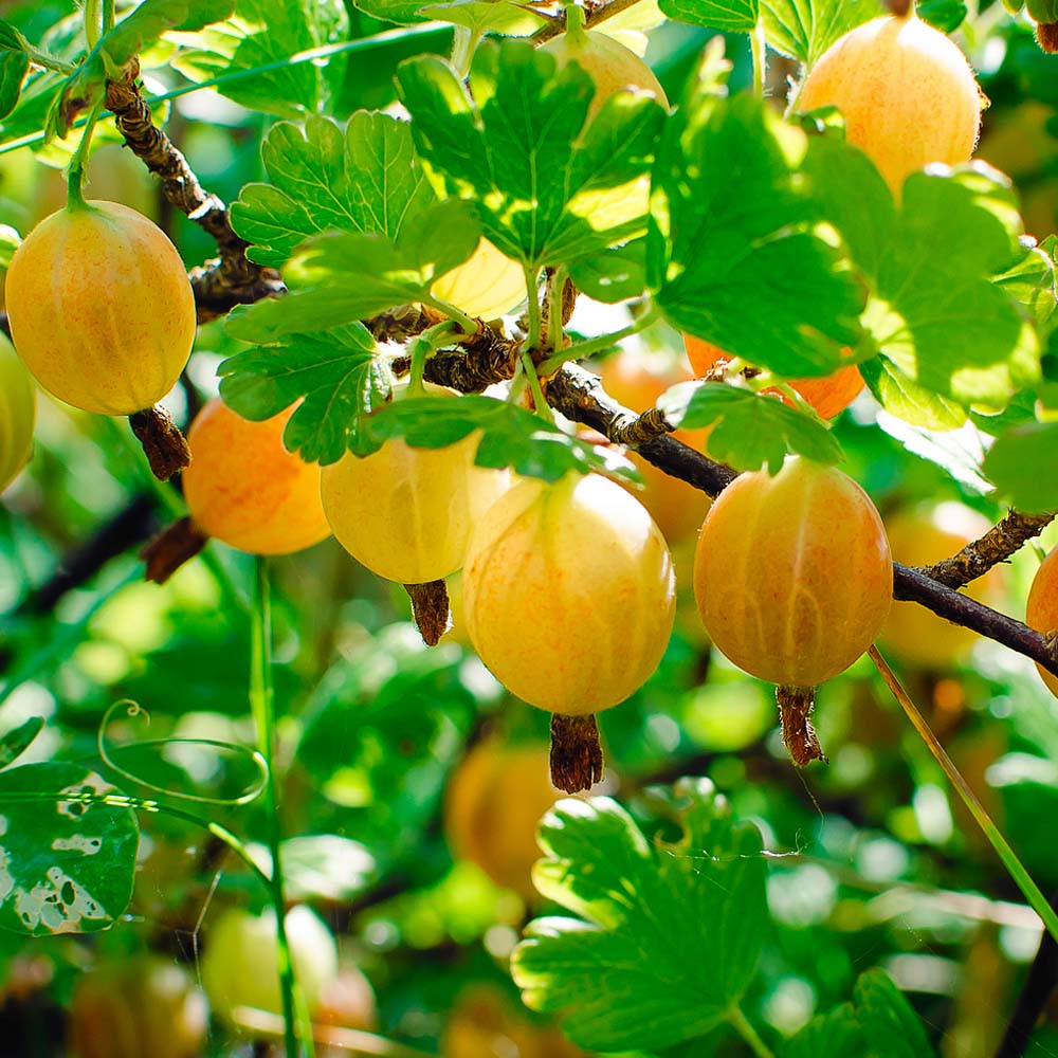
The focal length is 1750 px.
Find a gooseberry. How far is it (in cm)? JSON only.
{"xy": [794, 581], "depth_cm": 16.0}
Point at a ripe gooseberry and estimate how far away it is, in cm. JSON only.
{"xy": [570, 604], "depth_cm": 15.1}
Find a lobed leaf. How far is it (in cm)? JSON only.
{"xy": [533, 150], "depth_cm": 14.5}
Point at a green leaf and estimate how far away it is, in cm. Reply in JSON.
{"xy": [747, 240], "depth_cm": 13.8}
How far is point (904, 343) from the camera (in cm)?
14.2
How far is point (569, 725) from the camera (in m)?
0.162
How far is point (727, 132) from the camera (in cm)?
13.5
